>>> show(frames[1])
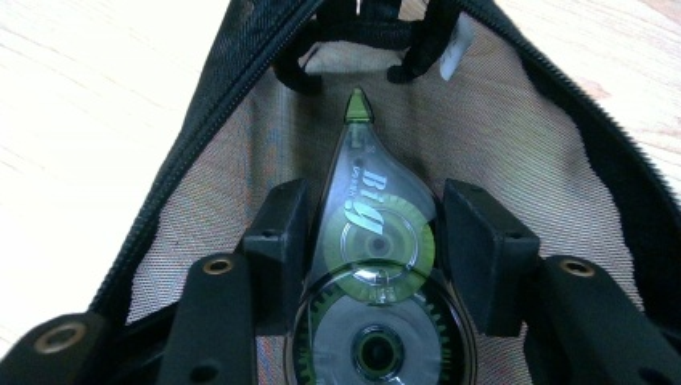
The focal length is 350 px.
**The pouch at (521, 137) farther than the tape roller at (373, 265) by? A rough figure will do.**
0.06 m

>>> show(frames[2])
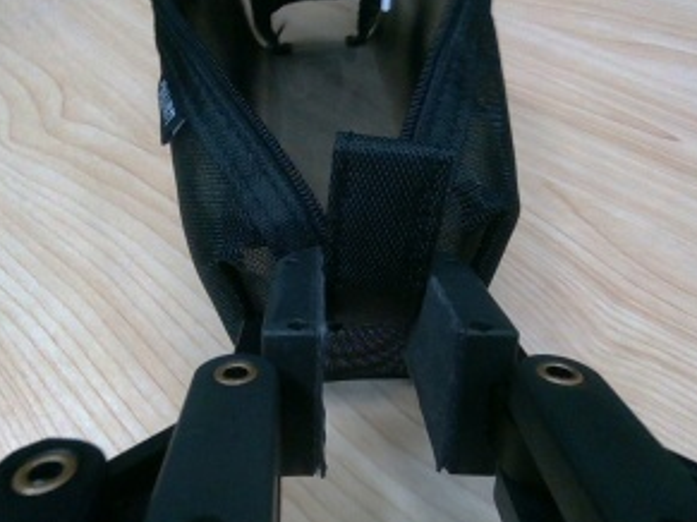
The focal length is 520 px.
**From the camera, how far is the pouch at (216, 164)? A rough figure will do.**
0.09 m

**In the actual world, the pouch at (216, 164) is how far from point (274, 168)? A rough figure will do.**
0.01 m

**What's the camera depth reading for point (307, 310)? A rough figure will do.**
0.08 m

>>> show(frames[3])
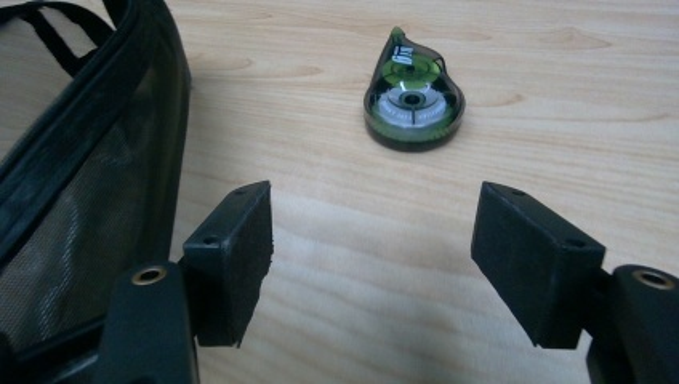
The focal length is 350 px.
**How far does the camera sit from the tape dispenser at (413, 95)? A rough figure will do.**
0.17 m

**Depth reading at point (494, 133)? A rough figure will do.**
0.17 m

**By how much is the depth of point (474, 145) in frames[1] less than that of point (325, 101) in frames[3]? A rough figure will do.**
0.05 m

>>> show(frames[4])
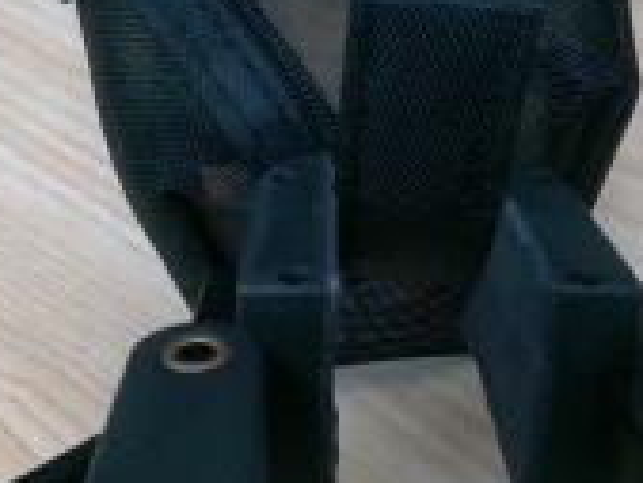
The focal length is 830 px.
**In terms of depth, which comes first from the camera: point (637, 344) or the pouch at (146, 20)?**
point (637, 344)

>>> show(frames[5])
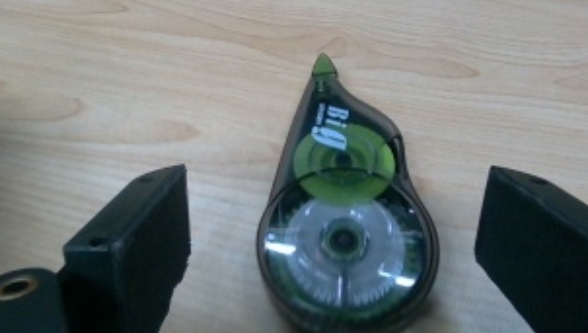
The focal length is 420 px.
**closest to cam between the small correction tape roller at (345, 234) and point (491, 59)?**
the small correction tape roller at (345, 234)

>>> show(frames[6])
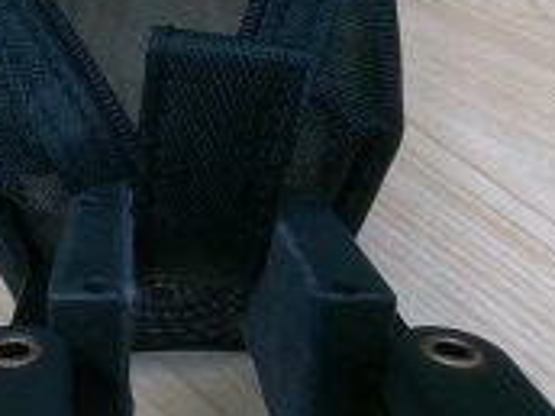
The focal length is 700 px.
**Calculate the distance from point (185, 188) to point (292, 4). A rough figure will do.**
0.03 m

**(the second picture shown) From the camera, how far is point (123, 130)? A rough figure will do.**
0.23 m

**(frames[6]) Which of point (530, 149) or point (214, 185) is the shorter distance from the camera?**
point (214, 185)

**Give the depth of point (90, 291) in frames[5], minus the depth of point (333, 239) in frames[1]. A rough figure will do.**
-0.02 m

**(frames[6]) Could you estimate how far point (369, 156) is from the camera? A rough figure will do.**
0.10 m

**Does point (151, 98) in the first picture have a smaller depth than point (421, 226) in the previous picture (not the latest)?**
no

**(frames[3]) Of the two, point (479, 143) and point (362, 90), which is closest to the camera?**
point (479, 143)

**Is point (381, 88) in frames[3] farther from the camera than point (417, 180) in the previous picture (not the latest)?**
yes

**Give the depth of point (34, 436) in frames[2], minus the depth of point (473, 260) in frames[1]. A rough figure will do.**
0.06 m

